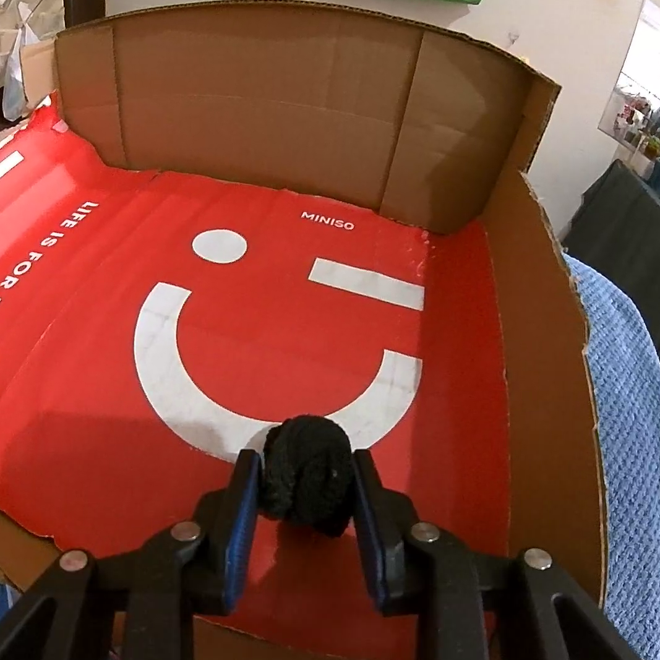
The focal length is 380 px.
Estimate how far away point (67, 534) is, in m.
0.105
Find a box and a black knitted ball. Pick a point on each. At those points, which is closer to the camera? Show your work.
Box: pixel (290, 109), depth ~ 19.8 cm
Black knitted ball: pixel (308, 484), depth ~ 9.9 cm
Comparison: 9.9 < 19.8
Answer: black knitted ball
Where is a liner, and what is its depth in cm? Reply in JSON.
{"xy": [86, 431], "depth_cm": 13.0}
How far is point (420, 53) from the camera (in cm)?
14.8
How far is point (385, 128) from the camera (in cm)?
19.2
